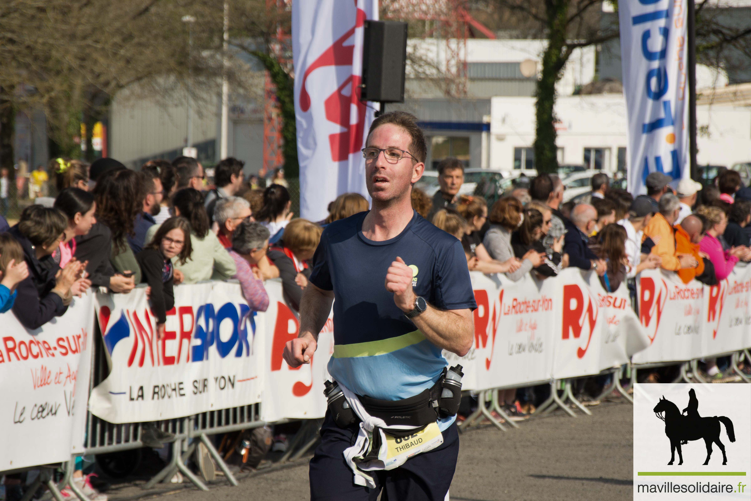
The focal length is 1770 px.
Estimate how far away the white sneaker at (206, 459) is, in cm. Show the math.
Opposite edges: (198, 442), (213, 480)
Actual size across the line of sight ≈ 28.1 cm
Size in the image = √((213 - 198)² + (480 - 442)²) = 41 px
Depth = focal length · actual size / size in the image = 1770 · 28.1 / 41 = 1213.1 cm
